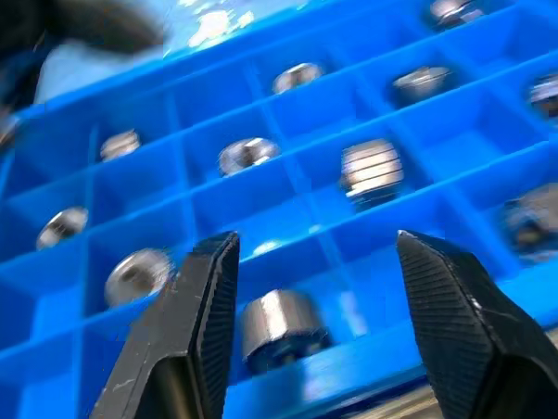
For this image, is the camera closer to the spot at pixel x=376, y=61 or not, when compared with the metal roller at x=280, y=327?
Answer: no
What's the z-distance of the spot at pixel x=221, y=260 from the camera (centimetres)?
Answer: ~8.0 cm
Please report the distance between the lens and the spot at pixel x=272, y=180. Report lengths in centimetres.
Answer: ~18.2 cm
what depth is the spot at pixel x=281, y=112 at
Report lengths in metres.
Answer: ~0.205 m
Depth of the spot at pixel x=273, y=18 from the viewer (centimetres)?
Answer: ~21.8 cm
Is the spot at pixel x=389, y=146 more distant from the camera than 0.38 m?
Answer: no
